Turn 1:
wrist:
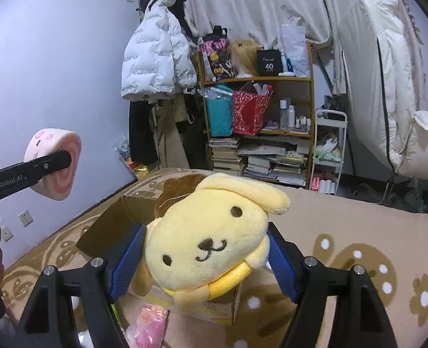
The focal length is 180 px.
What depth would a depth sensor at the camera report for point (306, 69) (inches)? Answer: roughly 31.1 in
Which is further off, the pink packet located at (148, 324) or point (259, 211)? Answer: the pink packet located at (148, 324)
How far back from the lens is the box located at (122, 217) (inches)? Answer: roughly 12.4 in
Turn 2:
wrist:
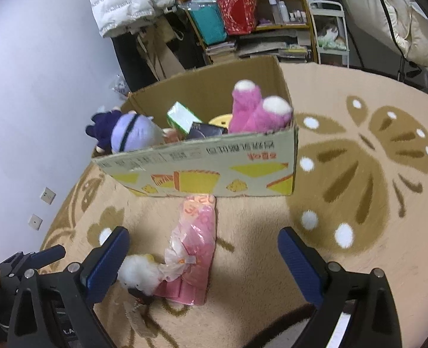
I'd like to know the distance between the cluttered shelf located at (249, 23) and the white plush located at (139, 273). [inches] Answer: roughly 43.4 in
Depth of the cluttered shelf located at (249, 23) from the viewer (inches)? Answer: roughly 28.5 in
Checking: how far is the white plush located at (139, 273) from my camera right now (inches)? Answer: roughly 6.6 in
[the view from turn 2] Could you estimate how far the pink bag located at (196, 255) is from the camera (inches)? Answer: roughly 7.2 in
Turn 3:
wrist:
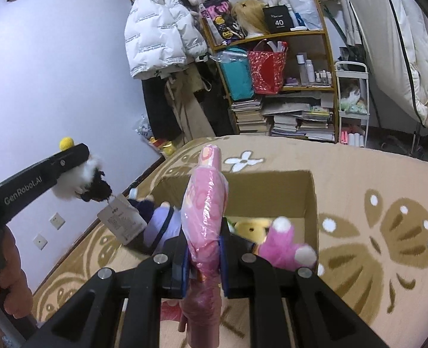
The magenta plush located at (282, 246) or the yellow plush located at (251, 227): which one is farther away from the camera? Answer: the yellow plush
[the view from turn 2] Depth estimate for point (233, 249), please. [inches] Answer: roughly 7.7 in
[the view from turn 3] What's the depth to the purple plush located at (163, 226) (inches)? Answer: roughly 8.9 in
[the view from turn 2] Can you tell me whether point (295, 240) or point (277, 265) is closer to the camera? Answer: point (295, 240)
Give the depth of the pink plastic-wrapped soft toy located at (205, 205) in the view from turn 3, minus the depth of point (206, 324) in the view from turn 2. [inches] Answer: -1.7 in
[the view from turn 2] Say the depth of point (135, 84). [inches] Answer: roughly 40.1 in
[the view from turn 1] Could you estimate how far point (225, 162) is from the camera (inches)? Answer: roughly 49.1 in
